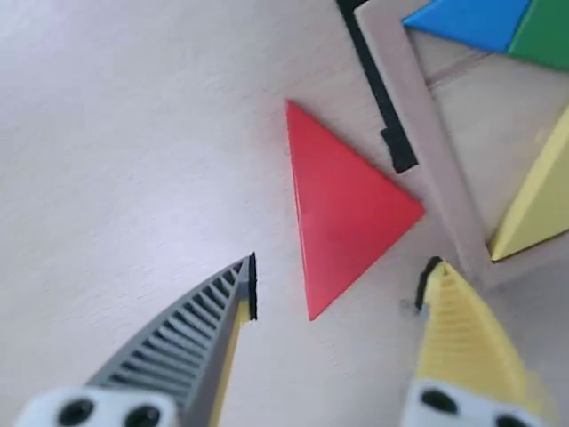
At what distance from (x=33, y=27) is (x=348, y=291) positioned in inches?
6.05

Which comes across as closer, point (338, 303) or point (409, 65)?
point (409, 65)

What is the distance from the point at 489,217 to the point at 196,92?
0.398ft

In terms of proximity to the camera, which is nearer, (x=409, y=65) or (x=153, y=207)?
(x=409, y=65)

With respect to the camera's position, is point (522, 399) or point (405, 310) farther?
point (405, 310)

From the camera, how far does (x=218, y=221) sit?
163mm

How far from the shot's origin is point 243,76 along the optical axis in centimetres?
13.9

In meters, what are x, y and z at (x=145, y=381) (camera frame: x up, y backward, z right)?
(-0.033, -0.079, -0.025)

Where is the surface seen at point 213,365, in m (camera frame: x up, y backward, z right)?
(-0.034, -0.087, -0.013)

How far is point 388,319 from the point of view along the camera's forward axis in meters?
0.182

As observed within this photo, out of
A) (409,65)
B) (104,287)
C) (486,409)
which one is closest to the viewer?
(486,409)

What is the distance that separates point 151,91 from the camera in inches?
5.60

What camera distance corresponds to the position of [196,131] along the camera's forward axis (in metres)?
0.148

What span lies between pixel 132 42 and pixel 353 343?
0.155 m

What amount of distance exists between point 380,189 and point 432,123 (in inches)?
1.15

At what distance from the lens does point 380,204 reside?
155 mm

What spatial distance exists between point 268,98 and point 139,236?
7.8 cm

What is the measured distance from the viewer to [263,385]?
0.199 meters

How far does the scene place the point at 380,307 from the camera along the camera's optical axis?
180 mm

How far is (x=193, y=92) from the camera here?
0.466 ft

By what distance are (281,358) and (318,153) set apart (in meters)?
0.103

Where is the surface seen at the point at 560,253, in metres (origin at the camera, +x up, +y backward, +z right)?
(-0.018, -0.164, 0.115)

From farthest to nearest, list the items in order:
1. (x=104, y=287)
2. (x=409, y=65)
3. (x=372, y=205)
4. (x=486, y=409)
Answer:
(x=104, y=287) > (x=372, y=205) > (x=409, y=65) > (x=486, y=409)
